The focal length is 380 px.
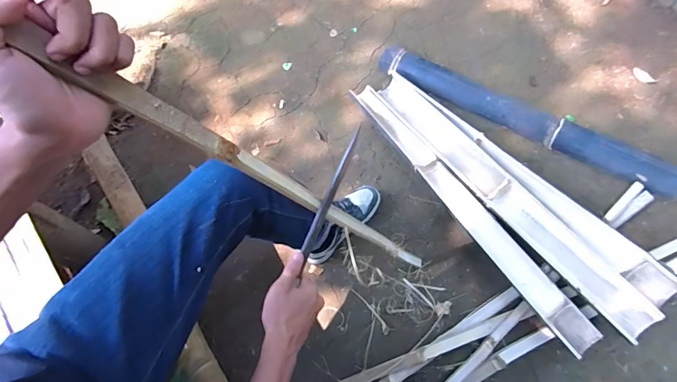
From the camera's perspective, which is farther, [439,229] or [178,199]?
[439,229]

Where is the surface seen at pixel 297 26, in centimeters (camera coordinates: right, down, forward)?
(-15.0, -61.2, 144.6)

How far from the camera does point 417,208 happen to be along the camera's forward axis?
42.03 inches

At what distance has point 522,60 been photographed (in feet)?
4.070

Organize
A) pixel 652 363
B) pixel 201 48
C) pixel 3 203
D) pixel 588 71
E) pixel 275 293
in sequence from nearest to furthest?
1. pixel 3 203
2. pixel 275 293
3. pixel 652 363
4. pixel 588 71
5. pixel 201 48

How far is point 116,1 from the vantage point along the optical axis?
60.52 inches

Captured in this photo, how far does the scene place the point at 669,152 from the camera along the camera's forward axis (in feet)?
3.388

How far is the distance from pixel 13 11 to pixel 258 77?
3.759 ft

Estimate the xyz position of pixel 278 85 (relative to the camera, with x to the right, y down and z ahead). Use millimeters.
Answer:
(-202, -359, 1321)

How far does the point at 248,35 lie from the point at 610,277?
1.366 metres

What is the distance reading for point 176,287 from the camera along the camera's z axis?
1.666 feet

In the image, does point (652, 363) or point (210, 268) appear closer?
point (210, 268)

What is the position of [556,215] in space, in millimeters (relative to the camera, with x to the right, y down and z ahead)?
(553, 62, 945)

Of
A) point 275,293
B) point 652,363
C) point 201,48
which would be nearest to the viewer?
point 275,293

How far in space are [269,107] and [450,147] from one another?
60.1 cm

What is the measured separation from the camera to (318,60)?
1357 mm

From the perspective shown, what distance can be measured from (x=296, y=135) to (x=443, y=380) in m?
0.791

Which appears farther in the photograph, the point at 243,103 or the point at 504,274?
the point at 243,103

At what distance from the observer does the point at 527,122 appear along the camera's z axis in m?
1.092

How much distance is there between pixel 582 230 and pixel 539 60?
0.614 meters

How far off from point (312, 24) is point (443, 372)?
1.229m

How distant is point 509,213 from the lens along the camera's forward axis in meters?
0.960

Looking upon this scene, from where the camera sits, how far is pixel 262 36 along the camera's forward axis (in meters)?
1.435
